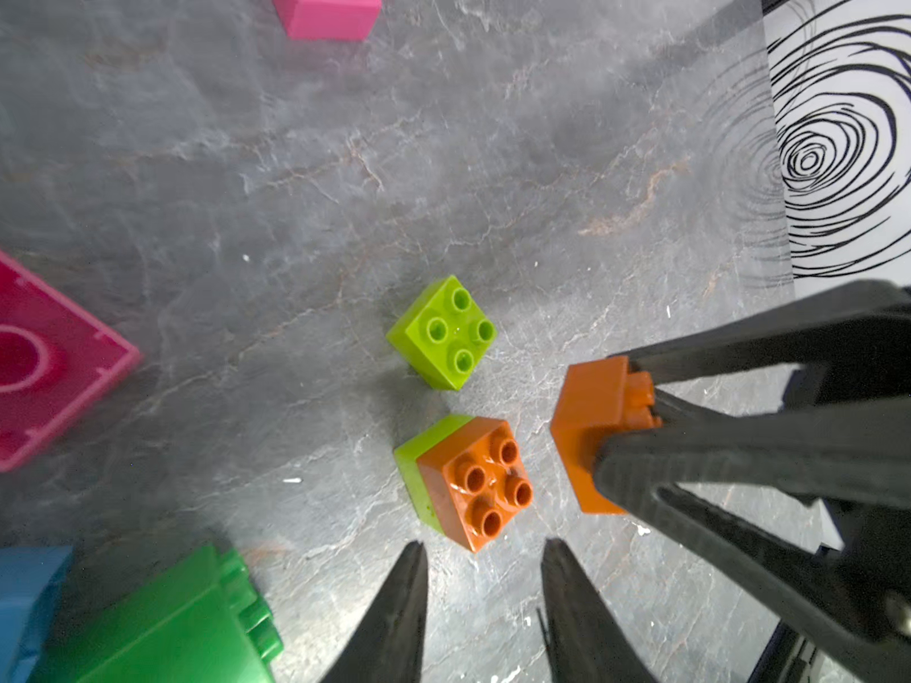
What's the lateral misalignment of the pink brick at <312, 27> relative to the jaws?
0.061 m to the left
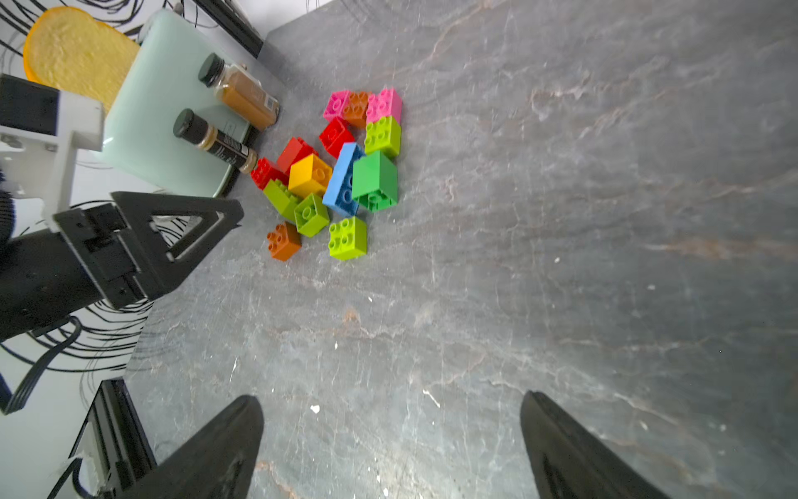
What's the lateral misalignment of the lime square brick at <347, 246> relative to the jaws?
0.043 m to the left
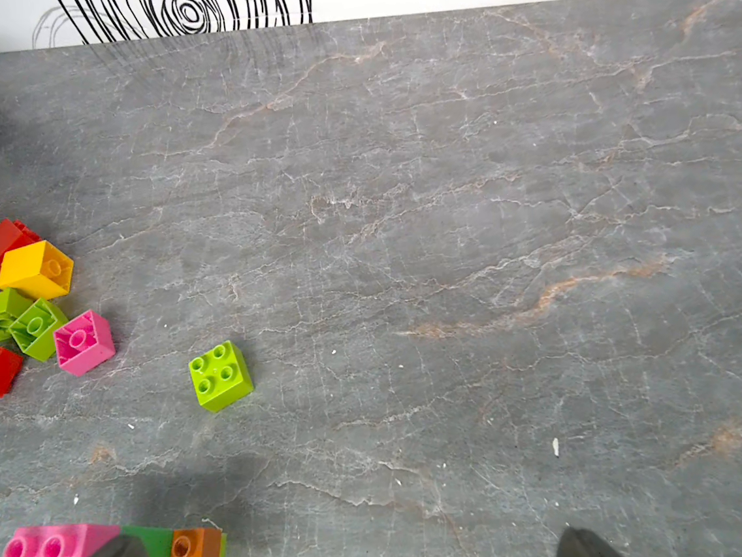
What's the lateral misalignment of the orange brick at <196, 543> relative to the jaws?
0.075 m to the left
